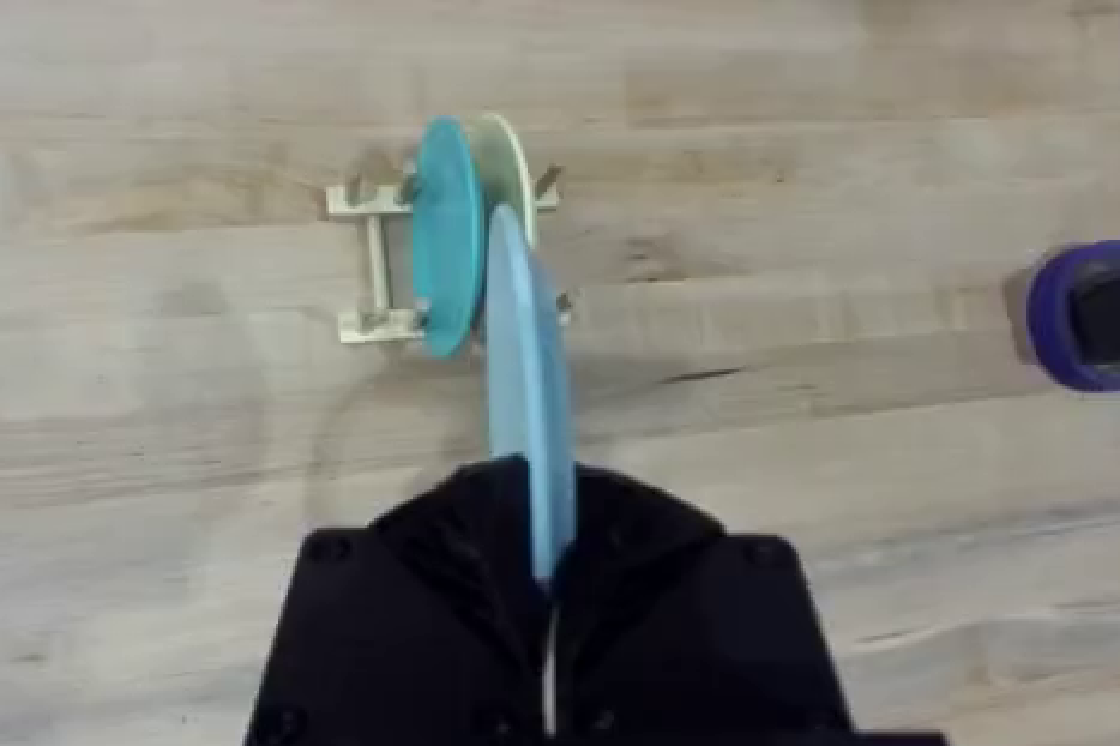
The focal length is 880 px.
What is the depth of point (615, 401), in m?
0.51
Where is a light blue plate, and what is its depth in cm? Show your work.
Location: (449, 205)
Endpoints: (448, 118), (448, 353)
Size in the image = 353 - 118 = 235 px
True size ≈ 10.8 cm
Distance = focal length · true size / size in the image = 880 · 10.8 / 235 = 40.4 cm
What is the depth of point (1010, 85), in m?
0.57
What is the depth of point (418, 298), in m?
0.46
